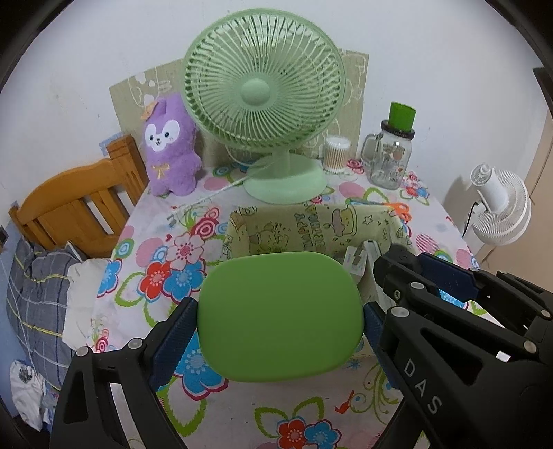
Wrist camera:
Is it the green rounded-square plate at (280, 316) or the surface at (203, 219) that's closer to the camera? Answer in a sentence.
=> The green rounded-square plate at (280, 316) is nearer the lens.
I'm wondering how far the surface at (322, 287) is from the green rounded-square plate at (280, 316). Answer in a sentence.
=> It's about 28 millimeters.
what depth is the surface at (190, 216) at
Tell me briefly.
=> 381 millimeters or so.
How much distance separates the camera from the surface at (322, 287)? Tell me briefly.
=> Around 110 millimeters.
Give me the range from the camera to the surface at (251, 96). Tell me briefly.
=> About 216 millimeters.
